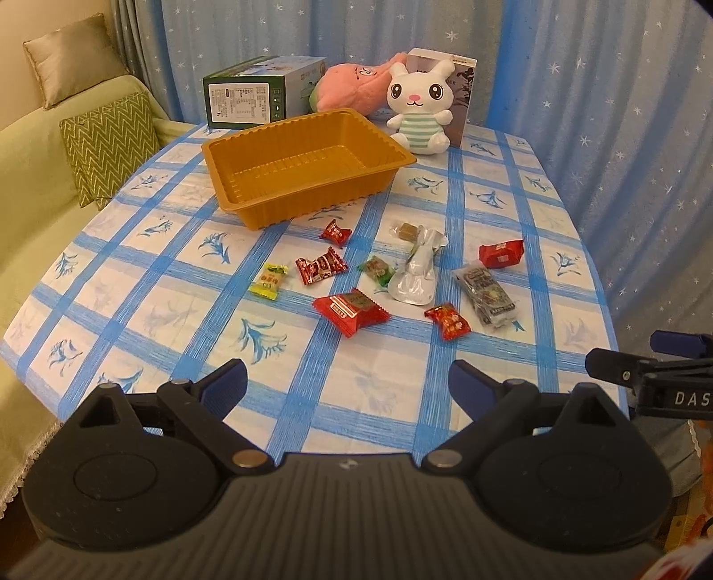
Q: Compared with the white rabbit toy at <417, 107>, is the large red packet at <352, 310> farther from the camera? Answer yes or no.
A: No
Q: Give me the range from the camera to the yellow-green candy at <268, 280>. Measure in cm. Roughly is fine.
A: 36 centimetres
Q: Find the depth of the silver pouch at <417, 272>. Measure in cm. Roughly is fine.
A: 36 centimetres
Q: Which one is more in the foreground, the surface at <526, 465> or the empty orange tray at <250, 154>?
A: The surface at <526, 465>
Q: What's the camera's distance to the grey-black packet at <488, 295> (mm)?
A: 343 millimetres
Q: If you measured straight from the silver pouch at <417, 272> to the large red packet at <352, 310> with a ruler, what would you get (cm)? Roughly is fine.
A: 10 centimetres
